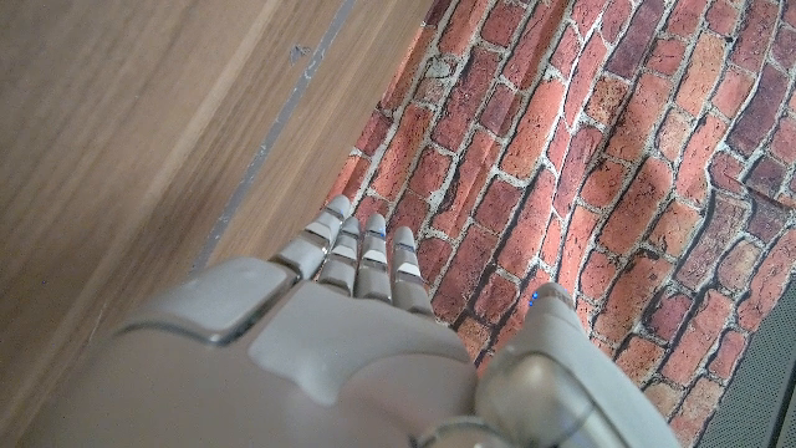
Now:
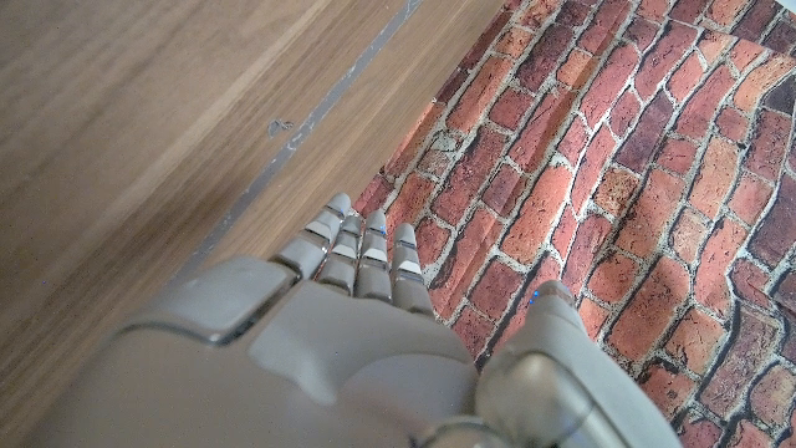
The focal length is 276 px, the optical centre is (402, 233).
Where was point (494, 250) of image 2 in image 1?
[494, 170]
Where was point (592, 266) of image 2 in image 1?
[584, 176]
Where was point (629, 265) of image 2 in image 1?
[618, 170]
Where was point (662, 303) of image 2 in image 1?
[647, 200]
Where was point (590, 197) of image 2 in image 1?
[582, 109]
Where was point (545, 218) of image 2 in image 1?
[540, 133]
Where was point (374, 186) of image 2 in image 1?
[373, 122]
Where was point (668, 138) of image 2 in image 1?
[658, 39]
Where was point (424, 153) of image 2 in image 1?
[419, 82]
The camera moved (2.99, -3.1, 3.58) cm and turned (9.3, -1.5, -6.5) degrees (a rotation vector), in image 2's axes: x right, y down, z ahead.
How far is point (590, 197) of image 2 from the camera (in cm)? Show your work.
In image 1: (582, 109)
Lens distortion: small, but non-square pixels can throw off triangulation
Estimated depth ~ 54.3 cm
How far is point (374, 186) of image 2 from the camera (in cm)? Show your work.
In image 1: (373, 122)
Lens distortion: small, but non-square pixels can throw off triangulation
Estimated depth ~ 54.0 cm
